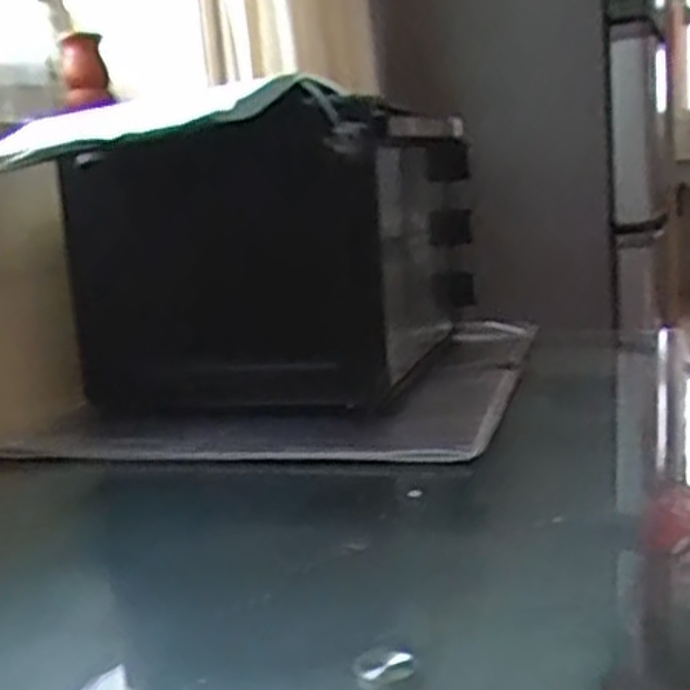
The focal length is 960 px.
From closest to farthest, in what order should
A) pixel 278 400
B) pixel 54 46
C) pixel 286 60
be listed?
pixel 278 400, pixel 54 46, pixel 286 60

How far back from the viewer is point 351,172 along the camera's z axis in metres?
0.801

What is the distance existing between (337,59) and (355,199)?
0.780 m

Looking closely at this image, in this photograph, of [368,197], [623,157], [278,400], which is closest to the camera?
[368,197]

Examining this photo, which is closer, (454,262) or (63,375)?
(63,375)

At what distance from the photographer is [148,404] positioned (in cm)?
96.9

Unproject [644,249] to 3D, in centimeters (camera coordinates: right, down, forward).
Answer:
(50.7, -16.0, 164.6)

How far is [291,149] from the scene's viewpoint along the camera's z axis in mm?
813

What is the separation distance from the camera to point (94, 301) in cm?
95.7

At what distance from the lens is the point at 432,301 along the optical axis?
4.160 feet

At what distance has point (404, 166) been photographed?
127.3 cm

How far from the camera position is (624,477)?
155.5 centimetres

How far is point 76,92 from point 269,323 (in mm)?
467

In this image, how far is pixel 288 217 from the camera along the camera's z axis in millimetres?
840

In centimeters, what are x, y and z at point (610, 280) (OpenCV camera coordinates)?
(49.0, -11.8, 178.9)

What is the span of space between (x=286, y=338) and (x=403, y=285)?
1.307 feet

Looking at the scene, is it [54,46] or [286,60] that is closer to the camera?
[54,46]

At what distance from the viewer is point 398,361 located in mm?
1324

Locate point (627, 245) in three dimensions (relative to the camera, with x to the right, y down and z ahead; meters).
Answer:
(0.473, -0.166, 1.629)

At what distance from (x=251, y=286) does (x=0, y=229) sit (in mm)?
267

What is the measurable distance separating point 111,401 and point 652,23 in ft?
4.309

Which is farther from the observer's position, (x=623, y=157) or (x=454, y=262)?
(x=623, y=157)

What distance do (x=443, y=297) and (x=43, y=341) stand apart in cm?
52.8
